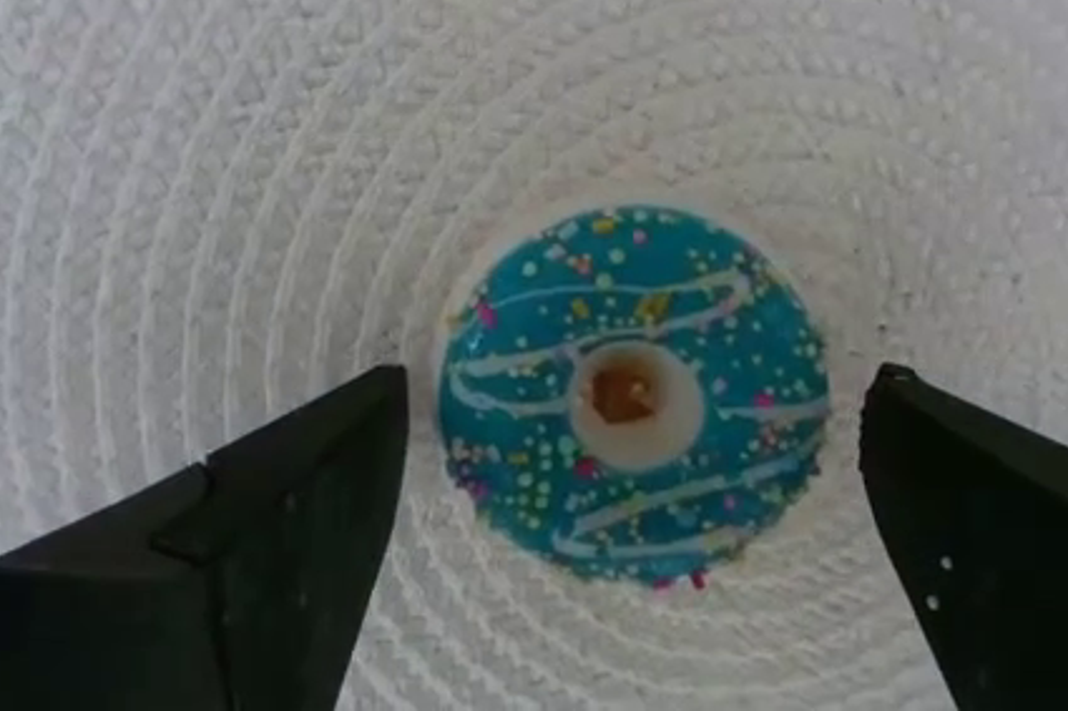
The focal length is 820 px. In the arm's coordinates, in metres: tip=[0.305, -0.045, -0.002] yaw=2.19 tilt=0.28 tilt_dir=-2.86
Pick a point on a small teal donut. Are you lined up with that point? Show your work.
Small teal donut: pixel (634, 423)
Going straight down, the gripper lands at: (635, 410)
Gap right in the image ≈ -0.003 m
Gap up in the image ≈ 0.003 m
Image right, in the arm's axes = (cos(yaw), sin(yaw)) = (cos(2.19), sin(2.19)) = (-0.580, 0.814)
Image up, in the arm's axes = (-sin(yaw), cos(yaw)) = (-0.814, -0.580)
Move = gap right × image right + gap up × image up = -0.003 × (-0.580, 0.814) + 0.003 × (-0.814, -0.580) = (-0.001, -0.004) m
New position = tip + move = (0.305, -0.045) + (-0.001, -0.004) = (0.304, -0.049) m
Distance to move = √((-0.001)² + (-0.004)²) = 0.004 m
Lined up (within 0.02 m)? 0.004 < 0.02, so yes
